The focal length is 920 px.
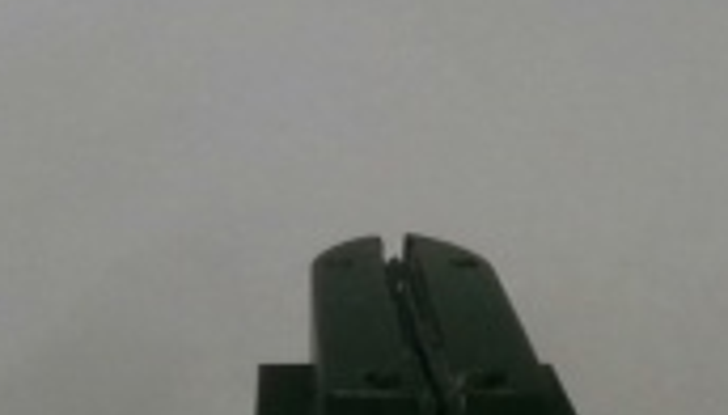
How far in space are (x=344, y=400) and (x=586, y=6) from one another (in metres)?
0.16

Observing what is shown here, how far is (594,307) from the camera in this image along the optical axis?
0.575 feet

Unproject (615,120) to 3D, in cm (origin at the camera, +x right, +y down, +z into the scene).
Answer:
(5.3, -1.8, 20.0)

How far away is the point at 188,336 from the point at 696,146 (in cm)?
11.3

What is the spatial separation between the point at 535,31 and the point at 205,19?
0.07m

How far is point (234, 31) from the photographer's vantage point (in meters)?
0.20

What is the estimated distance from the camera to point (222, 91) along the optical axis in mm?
193

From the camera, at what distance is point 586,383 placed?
0.17m

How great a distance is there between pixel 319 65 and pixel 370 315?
11.6cm

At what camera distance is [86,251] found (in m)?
0.17

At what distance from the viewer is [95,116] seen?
186 mm

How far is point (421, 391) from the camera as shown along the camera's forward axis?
0.265 ft

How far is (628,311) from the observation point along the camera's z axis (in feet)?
0.58

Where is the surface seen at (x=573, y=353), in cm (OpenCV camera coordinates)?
(3.8, 2.7, 17.0)

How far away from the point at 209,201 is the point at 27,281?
38 mm

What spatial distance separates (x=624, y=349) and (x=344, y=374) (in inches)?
4.04

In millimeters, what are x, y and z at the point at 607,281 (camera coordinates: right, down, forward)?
(46, 14, 179)

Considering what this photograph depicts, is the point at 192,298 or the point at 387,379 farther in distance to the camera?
the point at 192,298

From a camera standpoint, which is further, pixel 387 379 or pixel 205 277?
pixel 205 277

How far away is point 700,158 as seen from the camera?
197 mm
